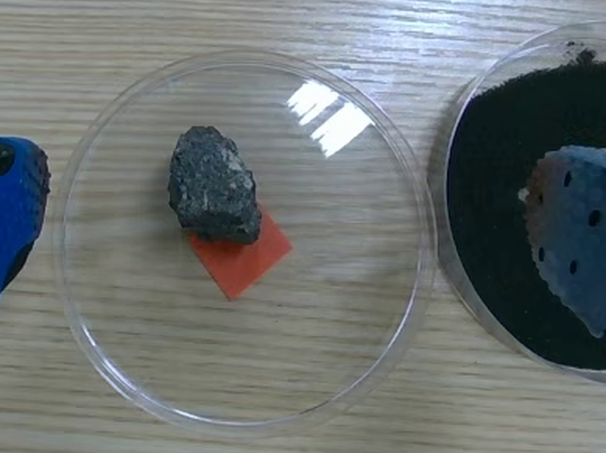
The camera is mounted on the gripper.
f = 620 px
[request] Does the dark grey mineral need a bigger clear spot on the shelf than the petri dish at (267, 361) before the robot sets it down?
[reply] no
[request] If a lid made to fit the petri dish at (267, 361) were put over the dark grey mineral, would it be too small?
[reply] no
